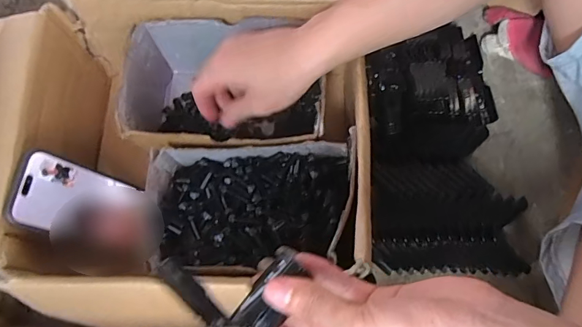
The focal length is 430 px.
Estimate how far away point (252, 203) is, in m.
0.390
